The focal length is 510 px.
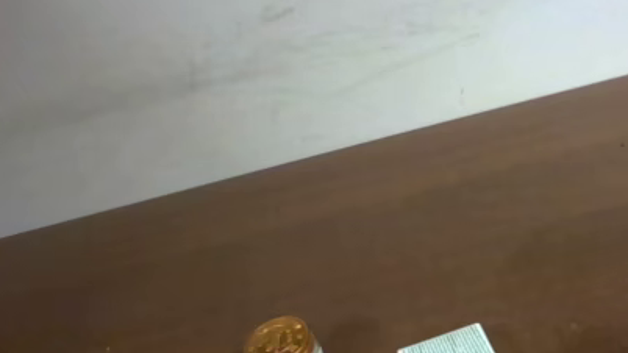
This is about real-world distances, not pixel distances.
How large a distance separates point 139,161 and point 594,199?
1.663ft

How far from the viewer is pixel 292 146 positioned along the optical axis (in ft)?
2.067

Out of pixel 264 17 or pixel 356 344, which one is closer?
pixel 356 344

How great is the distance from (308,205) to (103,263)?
8.77 inches

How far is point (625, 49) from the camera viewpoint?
22.21 inches

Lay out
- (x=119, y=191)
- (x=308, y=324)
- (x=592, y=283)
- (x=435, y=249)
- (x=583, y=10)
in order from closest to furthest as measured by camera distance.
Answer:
(x=592, y=283), (x=308, y=324), (x=435, y=249), (x=583, y=10), (x=119, y=191)

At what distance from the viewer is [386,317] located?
349mm

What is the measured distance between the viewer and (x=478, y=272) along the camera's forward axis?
0.359m

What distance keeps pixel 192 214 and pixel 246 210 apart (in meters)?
0.070

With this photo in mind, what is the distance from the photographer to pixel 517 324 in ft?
0.998

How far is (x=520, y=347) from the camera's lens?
28.8cm

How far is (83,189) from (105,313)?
23.9cm

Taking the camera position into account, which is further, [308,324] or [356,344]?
[308,324]

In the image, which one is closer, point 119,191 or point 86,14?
point 86,14

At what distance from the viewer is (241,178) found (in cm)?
64.4

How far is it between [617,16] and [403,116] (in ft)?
0.885

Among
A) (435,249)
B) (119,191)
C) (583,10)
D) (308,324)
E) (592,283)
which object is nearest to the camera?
(592,283)

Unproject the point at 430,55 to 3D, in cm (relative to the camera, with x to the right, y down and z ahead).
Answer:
(13.3, -13.8, 57.4)

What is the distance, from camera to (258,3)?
55.5 centimetres

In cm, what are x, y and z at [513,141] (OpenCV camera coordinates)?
(21.0, -3.8, 51.7)

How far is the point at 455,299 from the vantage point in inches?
13.47

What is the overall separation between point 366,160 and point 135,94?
0.270 meters

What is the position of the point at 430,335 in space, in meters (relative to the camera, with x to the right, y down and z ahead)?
(0.076, 0.104, 0.320)
